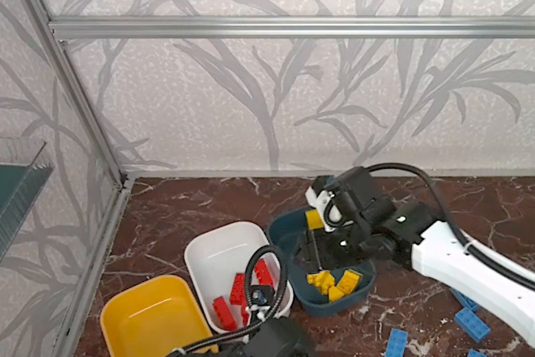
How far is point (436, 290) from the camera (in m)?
1.029
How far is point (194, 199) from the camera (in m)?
1.190
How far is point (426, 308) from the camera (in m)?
1.003
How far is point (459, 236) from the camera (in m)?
0.602
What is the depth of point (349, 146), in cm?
121.7
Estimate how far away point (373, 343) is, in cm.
95.2
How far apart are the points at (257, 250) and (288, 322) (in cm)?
10.6
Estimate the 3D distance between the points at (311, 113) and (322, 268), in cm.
49.9
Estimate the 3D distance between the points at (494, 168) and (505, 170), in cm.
2.7
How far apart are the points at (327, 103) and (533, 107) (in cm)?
46.3
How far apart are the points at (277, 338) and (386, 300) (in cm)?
48.5
